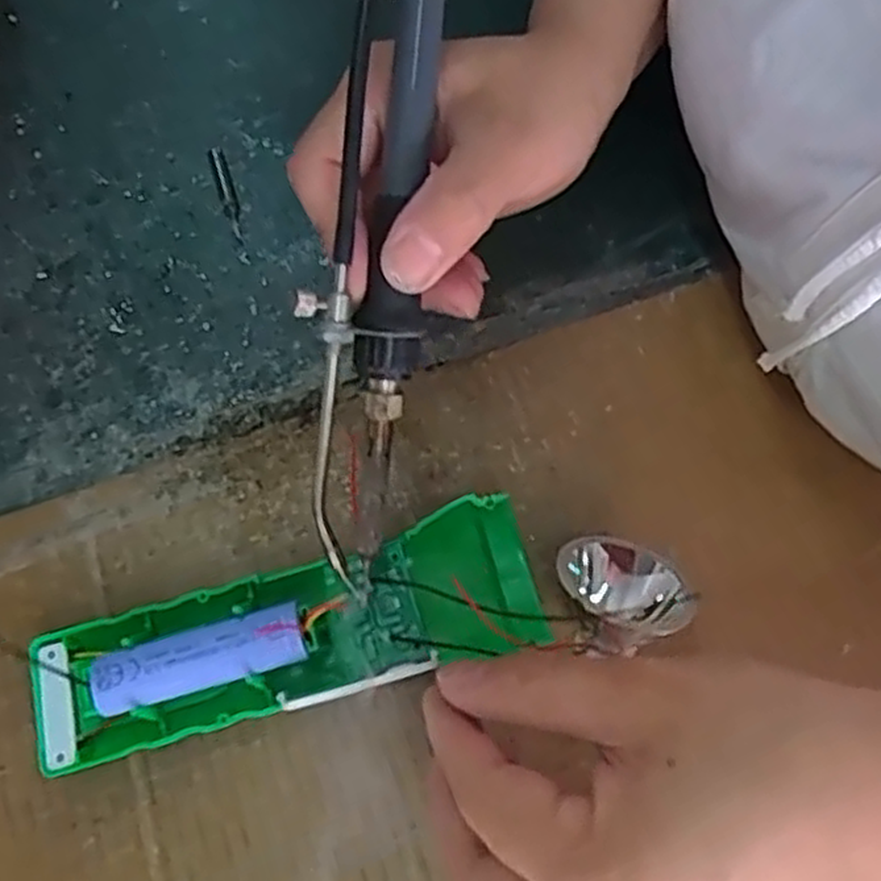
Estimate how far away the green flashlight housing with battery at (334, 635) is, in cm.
26.9
